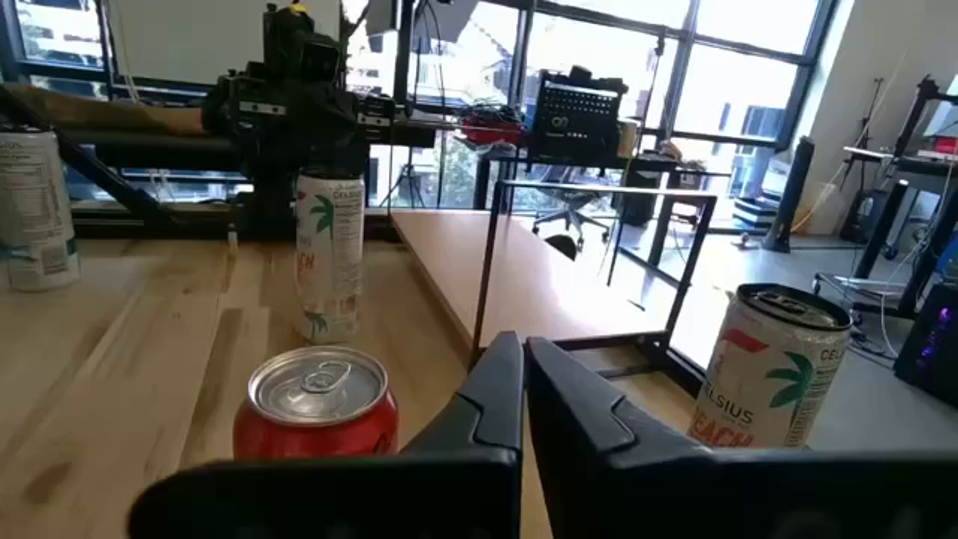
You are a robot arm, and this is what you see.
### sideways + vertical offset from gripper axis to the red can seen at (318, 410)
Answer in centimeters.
In the gripper's frame, pointing the fingers straight at the red can seen at (318, 410) calls for a shift of 7.4cm to the left and 5.6cm down.

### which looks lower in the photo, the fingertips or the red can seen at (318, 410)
In the photo, the red can seen at (318, 410) appears lower than the fingertips.

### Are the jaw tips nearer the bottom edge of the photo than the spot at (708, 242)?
Yes.

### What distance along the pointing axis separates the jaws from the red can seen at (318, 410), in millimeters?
Roughly 54mm.

